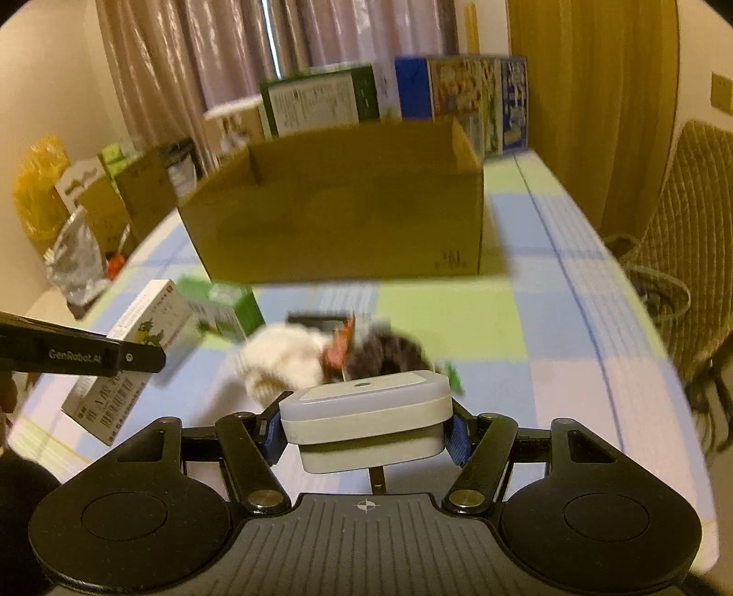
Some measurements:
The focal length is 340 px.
From the lens, pixel (555, 50) is about 19.6 inches away.
From pixel (324, 441) to pixel (364, 171) it is 18.9 inches.
Measured from the camera, pixel (382, 205) is 12.5 inches away.
Of pixel (617, 257) and pixel (424, 62), the lower depth value goes to pixel (424, 62).
The distance from the camera to pixel (364, 171) minus the distance to pixel (324, 441) comes out to 15.8 inches.
